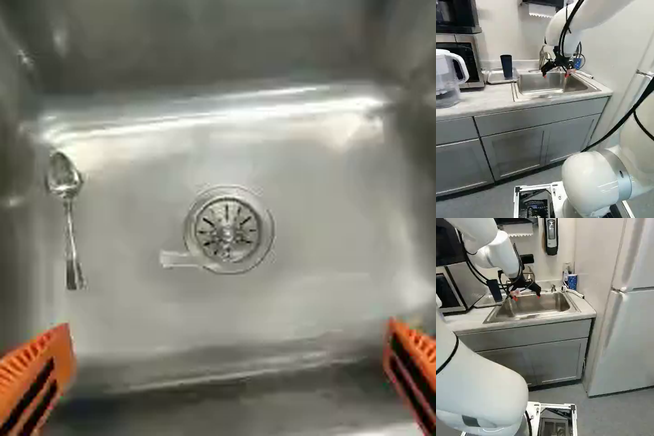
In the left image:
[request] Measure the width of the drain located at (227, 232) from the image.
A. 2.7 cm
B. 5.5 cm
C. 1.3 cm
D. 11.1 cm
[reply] D. 11.1 cm
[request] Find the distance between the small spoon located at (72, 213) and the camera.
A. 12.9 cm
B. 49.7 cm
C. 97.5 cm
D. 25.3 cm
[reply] B. 49.7 cm
